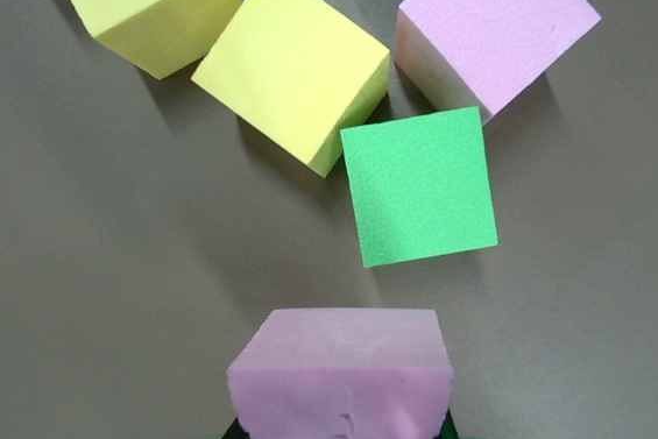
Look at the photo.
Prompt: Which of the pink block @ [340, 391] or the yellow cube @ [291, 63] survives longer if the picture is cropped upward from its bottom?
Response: The yellow cube.

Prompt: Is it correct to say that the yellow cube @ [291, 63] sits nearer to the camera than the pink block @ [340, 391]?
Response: No.

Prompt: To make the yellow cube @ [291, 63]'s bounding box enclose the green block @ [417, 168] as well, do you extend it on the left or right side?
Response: Right.

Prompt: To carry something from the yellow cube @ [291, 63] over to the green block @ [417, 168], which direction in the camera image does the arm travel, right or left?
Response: Right.

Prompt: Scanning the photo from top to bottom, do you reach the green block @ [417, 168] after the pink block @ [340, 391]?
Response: No.

